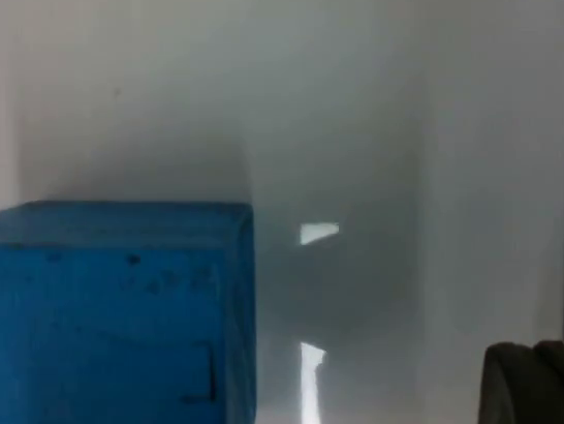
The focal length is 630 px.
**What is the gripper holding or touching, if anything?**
Nothing that can be seen.

**depth from camera for the spot at pixel (428, 150)
Tell me briefly.**
0.136 m or so.

**distance camera the spot at pixel (95, 337)
Tell me briefly.**
Somewhere near 0.096 m.

**Tell me: the spot at pixel (107, 198) or the blue cube at (104, 326), which is nearer the camera? Tell me briefly.**
the blue cube at (104, 326)

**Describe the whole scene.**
A blue, box-shaped object with some dark marks sits at the lower left against a plain, pale grey surface. Bright white reflections show near the middle, and part of a dark, rounded object is visible at the lower right edge. The picture is somewhat blurry, and the rest of the view is empty.

**How far does the camera sit from the spot at pixel (80, 139)? Tell me briefly.**
That's 0.142 m.

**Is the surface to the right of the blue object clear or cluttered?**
It is mostly clear, with only some bright reflections and a dark object at the edge.

